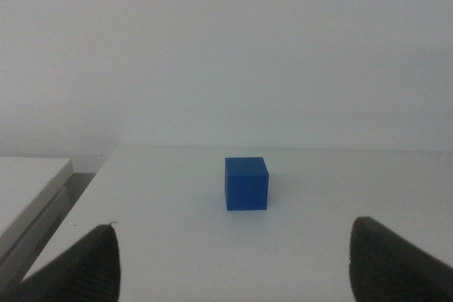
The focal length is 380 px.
* **gripper advance to level with the blue cube at pixel column 247, row 174:** 30.2 centimetres
* **fingertip-to-blue cube at pixel column 247, row 174 lateral offset:** 2.7 centimetres to the right
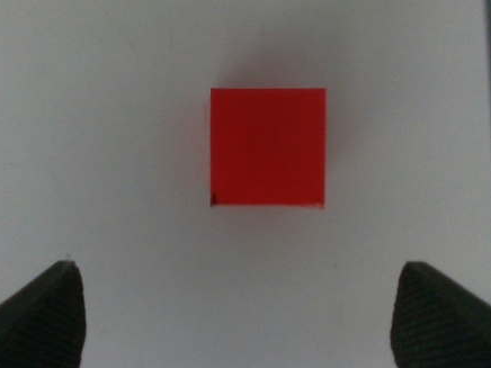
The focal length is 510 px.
* **gripper advance to level with the red cube at pixel column 267, row 120:** 10.5 centimetres
* **fingertip-to-red cube at pixel column 267, row 120 lateral offset:** 1.7 centimetres to the right
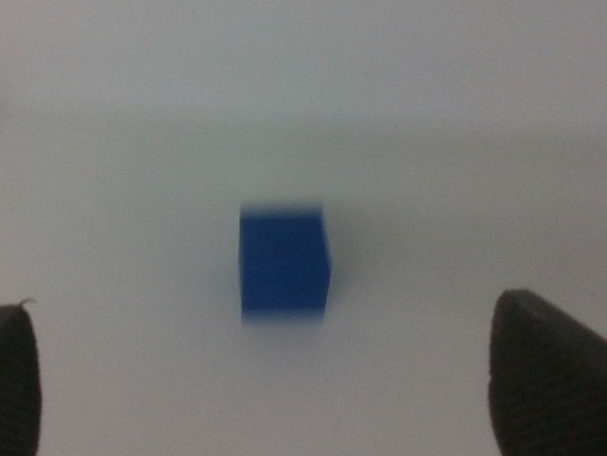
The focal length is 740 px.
* **gripper advance to level with the blue cube at pixel column 286, row 269:** 26.6 centimetres
* **fingertip-to-blue cube at pixel column 286, row 269 lateral offset:** 2.2 centimetres to the right
